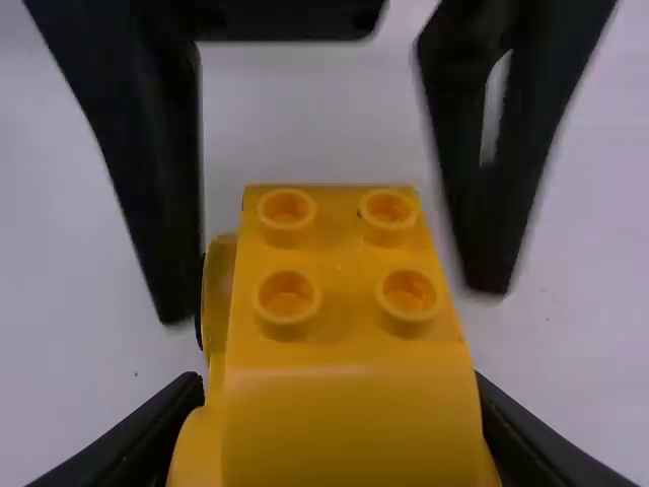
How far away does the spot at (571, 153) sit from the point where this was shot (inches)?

About 7.3 inches

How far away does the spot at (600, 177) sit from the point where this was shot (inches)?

About 6.9 inches

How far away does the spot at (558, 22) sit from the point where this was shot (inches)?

About 2.5 inches

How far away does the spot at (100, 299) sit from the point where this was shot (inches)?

About 4.7 inches

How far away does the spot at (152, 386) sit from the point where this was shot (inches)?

About 4.1 inches

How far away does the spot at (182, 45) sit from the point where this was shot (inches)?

About 3.6 inches

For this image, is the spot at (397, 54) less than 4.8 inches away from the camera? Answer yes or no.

No

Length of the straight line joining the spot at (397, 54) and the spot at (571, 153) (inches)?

About 4.7 inches

